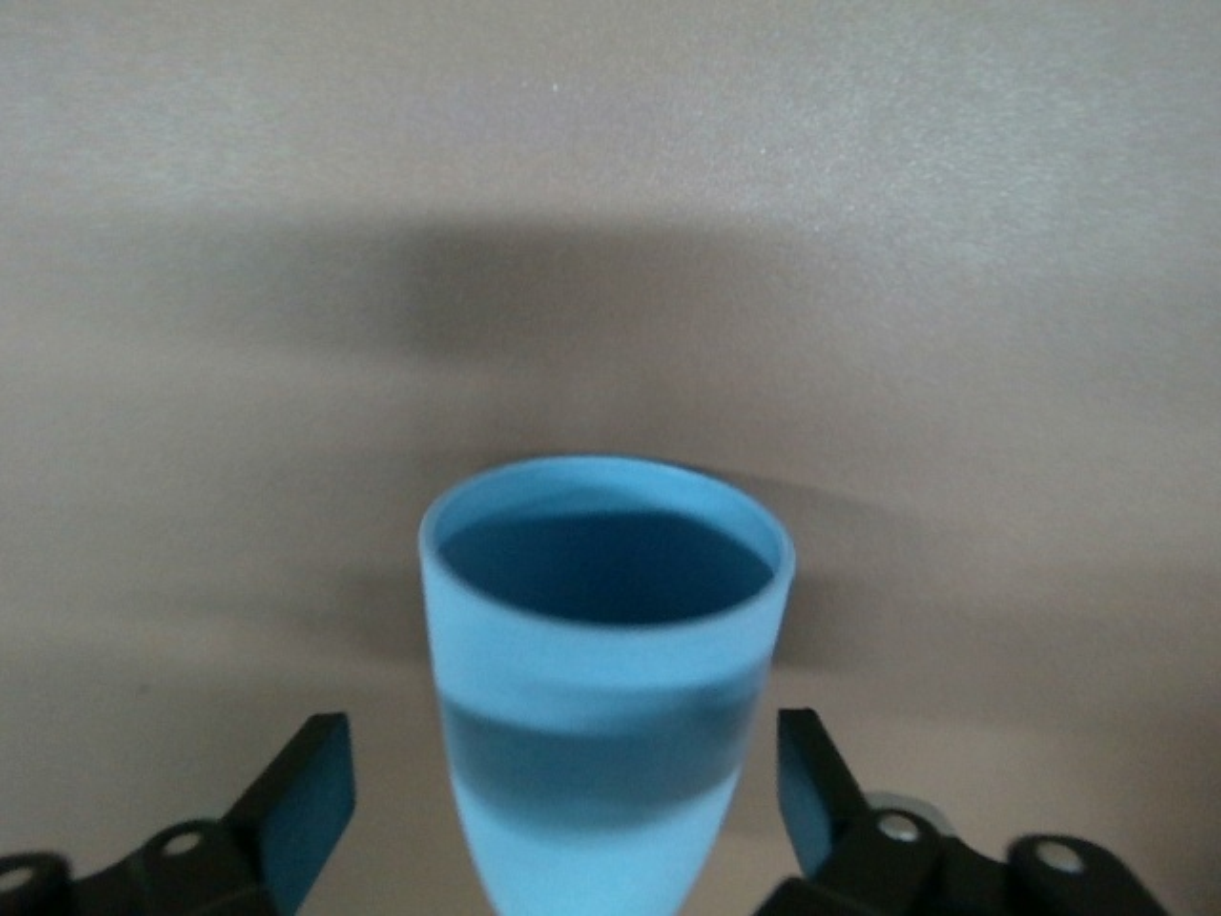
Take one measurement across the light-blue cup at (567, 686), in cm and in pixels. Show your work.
True size ≈ 6.5 cm
Edge pixels: (437, 686), (762, 686)
Size in pixels = 762 - 437 = 325 px
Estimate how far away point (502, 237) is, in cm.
17.8
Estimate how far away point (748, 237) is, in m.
0.171
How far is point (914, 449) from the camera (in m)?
0.181
